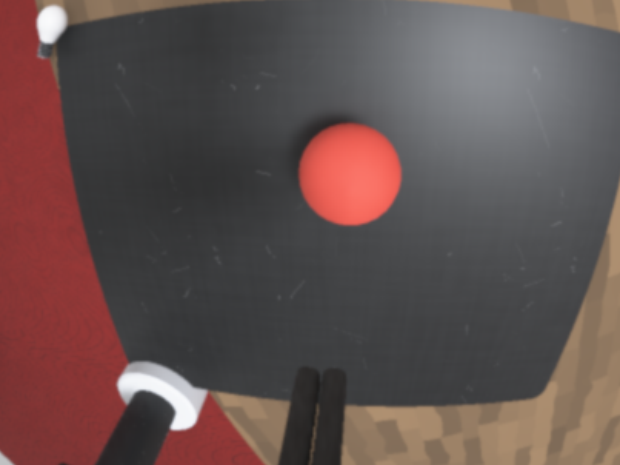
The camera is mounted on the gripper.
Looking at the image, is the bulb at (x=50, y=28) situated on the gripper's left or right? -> For the bulb at (x=50, y=28), it's left.
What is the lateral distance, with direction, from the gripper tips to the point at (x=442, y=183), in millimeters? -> Best guess: 61 millimeters to the right.
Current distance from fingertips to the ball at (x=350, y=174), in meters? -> About 0.114 meters.
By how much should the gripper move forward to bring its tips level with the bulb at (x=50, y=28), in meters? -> Around 0.147 meters to go.
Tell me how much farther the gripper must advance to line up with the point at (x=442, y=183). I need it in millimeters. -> That'd be 168 millimeters.
